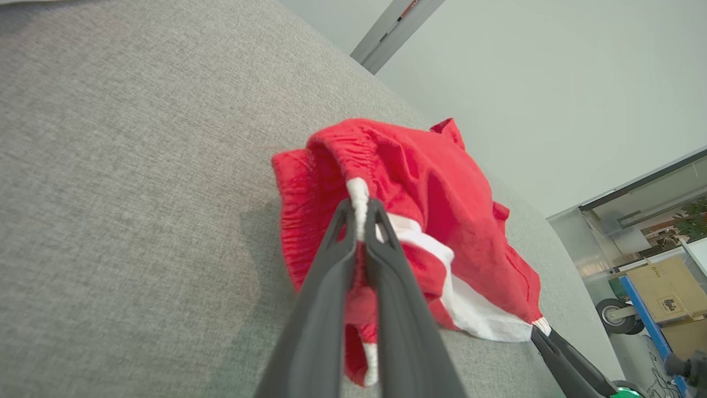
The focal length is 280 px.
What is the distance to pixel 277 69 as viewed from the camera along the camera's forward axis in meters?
0.21

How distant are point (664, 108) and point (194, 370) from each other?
1132 mm

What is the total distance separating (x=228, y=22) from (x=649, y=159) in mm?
1230

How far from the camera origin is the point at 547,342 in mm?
235

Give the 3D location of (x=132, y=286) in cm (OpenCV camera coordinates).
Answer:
(-7.9, 3.1, 9.9)

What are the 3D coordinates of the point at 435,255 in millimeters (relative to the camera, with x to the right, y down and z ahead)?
(34, 24, 117)

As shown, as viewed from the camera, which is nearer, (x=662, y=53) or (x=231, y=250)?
(x=231, y=250)

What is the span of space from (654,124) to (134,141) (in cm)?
115.8

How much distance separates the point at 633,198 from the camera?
365.1 centimetres

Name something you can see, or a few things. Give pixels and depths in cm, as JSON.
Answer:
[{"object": "garment", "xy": [432, 185], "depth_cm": 13.0}]

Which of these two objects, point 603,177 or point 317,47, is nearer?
point 317,47

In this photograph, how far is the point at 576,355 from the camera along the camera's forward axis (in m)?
0.24

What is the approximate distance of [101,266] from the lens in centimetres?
9.5

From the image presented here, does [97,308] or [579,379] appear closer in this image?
[97,308]

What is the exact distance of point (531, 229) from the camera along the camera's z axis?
439mm

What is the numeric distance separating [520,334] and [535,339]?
0.068 feet

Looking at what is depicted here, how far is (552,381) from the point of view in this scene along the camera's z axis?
25.6cm

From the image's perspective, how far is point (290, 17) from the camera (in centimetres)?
27.7
